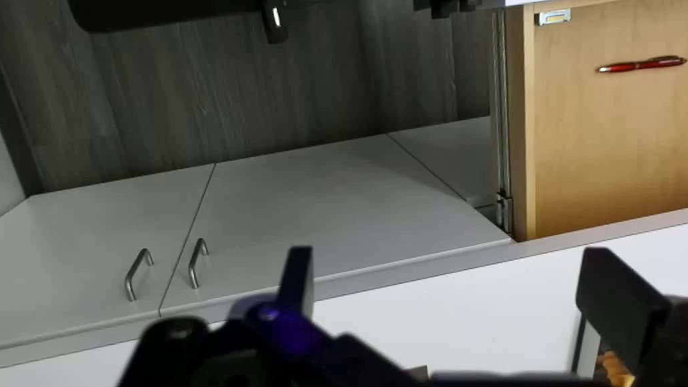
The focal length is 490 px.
Is point (222, 372) in excess of 0.16 metres from the lens?
No.
How far off is point (228, 25) from whoever took this picture? In metres, please.
1.291 metres.
How far would I have to move to get from point (104, 227) to point (222, 372) in a straight line? In metres, please.
0.933 metres.
From where the camera is, is point (241, 102) the more distant one compared to point (597, 31)?
Yes.
Between point (61, 373) and point (568, 64), which is nearer the lens?
Point (61, 373).
How far back from the lens is point (104, 227)? In metres, please.
0.940 metres.
